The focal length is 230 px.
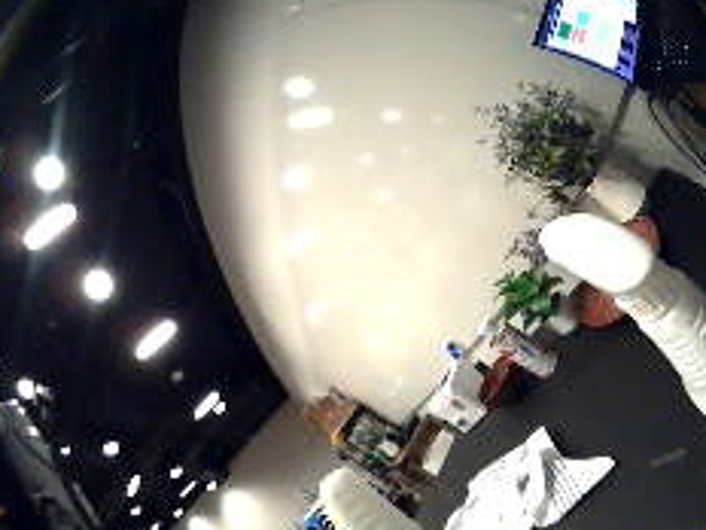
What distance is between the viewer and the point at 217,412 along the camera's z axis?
4.113 meters

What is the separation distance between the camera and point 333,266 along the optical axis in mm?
1315

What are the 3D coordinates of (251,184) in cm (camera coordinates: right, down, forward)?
(-69.9, -55.0, 152.2)

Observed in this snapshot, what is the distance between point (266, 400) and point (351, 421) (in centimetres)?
418.9

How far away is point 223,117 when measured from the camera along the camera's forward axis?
136.8cm

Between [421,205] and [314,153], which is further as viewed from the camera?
[314,153]

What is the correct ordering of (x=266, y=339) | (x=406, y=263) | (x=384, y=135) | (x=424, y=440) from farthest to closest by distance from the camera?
(x=266, y=339), (x=424, y=440), (x=406, y=263), (x=384, y=135)

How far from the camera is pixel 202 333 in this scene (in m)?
3.664

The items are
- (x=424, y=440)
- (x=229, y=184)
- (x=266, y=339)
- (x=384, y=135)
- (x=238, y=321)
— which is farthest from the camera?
(x=238, y=321)

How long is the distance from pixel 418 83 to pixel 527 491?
986 millimetres

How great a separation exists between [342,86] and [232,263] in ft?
7.926

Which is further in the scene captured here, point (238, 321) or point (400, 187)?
point (238, 321)

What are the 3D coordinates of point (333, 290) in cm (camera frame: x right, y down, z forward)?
(-12.5, 15.7, 144.1)

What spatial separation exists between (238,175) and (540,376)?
1.970 metres

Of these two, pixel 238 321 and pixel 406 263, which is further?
pixel 238 321

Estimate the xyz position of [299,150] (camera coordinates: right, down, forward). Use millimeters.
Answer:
(-261, -533, 1051)

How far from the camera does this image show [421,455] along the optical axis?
1.194m

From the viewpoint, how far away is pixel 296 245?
1451 mm

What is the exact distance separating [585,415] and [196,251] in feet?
13.815

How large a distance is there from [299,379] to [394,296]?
3070 mm

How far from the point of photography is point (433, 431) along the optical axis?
132.3 cm

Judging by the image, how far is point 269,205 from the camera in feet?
4.897

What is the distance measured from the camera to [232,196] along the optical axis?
1.800 meters
